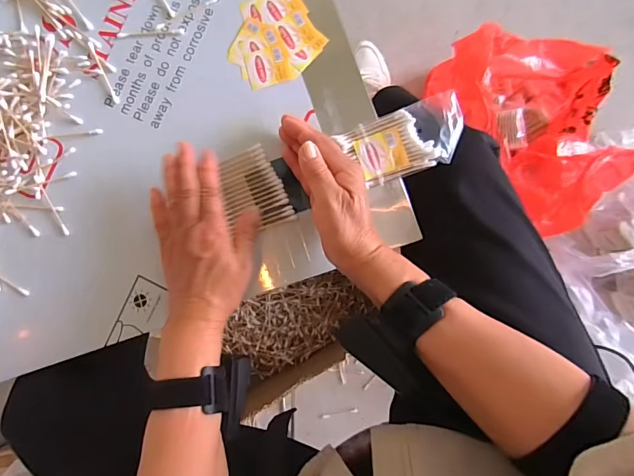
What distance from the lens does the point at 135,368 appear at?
42.7 centimetres

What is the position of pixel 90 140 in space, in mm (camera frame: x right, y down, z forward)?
(-243, -105, 394)

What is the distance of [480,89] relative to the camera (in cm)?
64.9

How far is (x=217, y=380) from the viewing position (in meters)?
0.339

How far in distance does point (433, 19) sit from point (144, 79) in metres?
0.704

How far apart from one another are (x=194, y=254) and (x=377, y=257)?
0.157 m

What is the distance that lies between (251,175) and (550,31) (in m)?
0.809

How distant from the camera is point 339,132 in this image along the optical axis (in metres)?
0.406

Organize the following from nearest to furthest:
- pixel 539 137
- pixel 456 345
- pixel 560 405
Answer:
pixel 560 405
pixel 456 345
pixel 539 137

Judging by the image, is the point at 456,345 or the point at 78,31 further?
the point at 78,31

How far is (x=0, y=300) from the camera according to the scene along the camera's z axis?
0.395 m

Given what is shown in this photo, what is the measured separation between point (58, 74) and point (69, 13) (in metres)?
0.071

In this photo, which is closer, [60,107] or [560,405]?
[560,405]

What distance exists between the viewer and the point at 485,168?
412 mm

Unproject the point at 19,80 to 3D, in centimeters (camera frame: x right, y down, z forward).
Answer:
(-32.1, -17.0, 38.0)

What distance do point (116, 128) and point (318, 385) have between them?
2.245 feet

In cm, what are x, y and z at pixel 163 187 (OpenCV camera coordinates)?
(-14.9, -4.9, 36.7)

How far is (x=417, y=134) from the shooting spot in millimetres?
398

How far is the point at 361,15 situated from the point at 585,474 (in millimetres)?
849

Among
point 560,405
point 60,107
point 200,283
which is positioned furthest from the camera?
point 60,107

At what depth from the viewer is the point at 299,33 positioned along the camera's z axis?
403 mm

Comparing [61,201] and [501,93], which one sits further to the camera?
[501,93]

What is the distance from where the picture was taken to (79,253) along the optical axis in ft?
1.319
